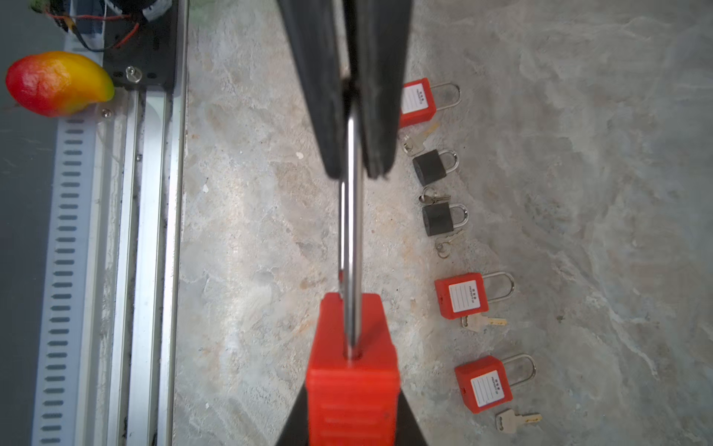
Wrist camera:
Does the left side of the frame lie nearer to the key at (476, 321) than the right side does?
no
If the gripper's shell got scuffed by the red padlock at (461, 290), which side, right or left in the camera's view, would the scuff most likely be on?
right
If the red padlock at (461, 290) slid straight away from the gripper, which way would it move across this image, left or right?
right
